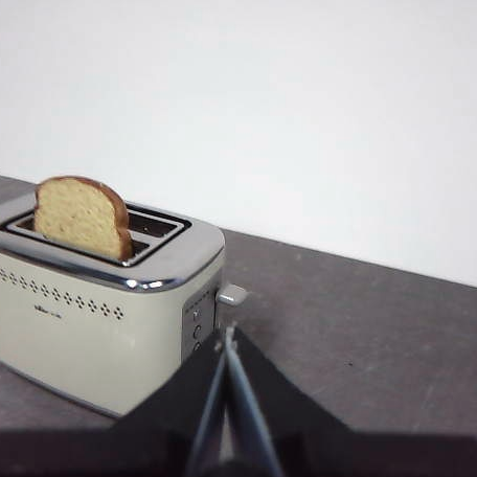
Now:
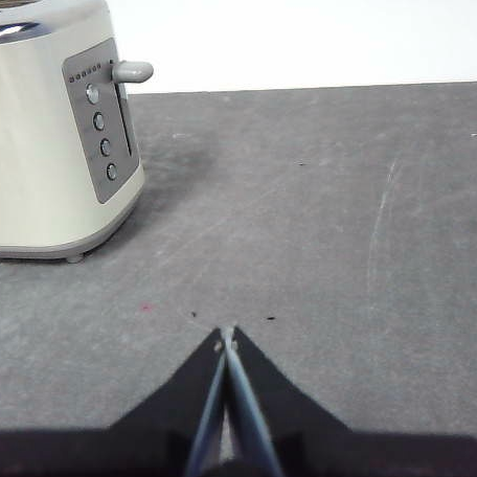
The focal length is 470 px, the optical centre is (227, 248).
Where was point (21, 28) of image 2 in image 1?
[162, 283]
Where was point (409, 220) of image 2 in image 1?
hidden
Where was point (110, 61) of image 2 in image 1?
[216, 286]
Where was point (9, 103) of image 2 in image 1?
[140, 328]
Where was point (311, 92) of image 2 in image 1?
[374, 270]
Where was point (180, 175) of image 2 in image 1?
hidden
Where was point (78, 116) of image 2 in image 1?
[184, 333]
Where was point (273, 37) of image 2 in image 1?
[350, 217]
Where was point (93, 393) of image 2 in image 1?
out of view
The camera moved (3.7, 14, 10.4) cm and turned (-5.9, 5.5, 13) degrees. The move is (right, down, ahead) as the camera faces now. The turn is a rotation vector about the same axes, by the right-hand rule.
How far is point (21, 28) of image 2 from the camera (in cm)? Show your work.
In image 1: (162, 283)
Lens distortion: small
With the camera's turn undone = (162, 283) rotated by (5.9, -5.5, -13) degrees = (120, 254)
Disparity in y = 254 - 28 = 226 px
Pixels from centre = 254 - 248 = 6 px
Depth = (focal length × move down - pixels from centre × move ahead) / disparity = (470 × 14 - 6 × 10.4) / 226 = (6580 - 62.4) / 226 = 6517.6 / 226 = 28.8 cm
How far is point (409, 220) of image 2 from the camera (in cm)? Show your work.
In image 1: hidden, so can't triangulate
Depth by eye ≈ 39.3 cm
